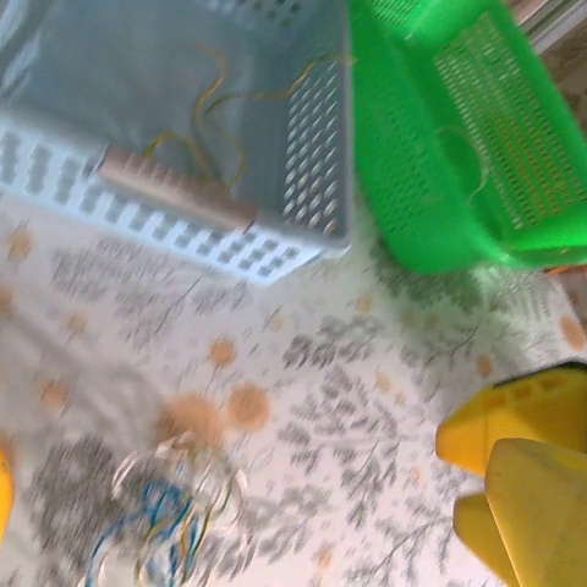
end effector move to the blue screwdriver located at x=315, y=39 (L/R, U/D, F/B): No blue screwdriver visible.
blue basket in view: YES.
